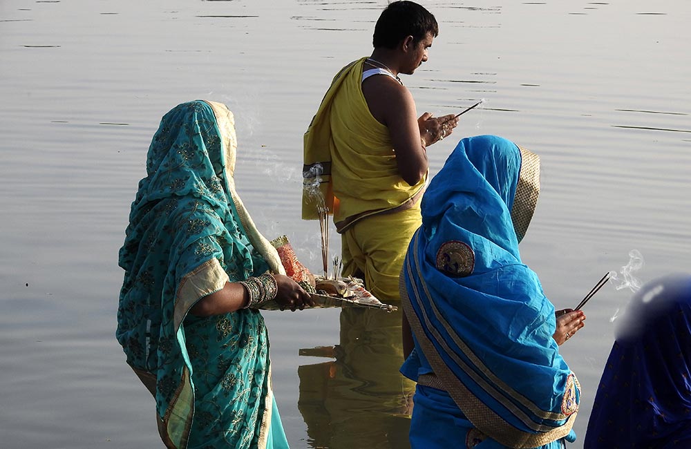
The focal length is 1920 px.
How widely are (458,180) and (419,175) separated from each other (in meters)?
4.77

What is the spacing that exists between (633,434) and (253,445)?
1.82m

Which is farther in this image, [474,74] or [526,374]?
[474,74]

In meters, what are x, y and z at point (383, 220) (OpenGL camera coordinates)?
(0.22, 0.02, -11.10)

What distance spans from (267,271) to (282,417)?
274 centimetres

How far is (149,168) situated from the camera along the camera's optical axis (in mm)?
7207

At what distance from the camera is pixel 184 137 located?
273 inches

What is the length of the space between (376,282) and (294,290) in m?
4.05

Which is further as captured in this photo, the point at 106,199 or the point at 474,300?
the point at 106,199

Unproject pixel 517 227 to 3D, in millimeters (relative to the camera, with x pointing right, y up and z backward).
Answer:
(581, -11, -6508)

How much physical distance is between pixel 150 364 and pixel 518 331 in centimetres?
192

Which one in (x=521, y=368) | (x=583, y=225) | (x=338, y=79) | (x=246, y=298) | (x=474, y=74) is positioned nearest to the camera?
(x=521, y=368)

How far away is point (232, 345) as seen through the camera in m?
6.98

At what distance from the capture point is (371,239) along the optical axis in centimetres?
1116

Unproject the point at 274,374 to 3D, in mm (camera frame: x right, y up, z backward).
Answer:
(-401, -847, -10883)

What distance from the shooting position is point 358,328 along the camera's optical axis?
12.3 m

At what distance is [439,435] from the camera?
238 inches

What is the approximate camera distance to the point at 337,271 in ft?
33.2

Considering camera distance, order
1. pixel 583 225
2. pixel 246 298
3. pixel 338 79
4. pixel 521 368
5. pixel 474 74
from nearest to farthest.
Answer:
pixel 521 368 → pixel 246 298 → pixel 338 79 → pixel 583 225 → pixel 474 74

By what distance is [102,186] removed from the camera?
62.2 feet

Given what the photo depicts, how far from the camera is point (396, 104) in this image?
34.8ft

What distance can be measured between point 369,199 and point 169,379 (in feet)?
14.2
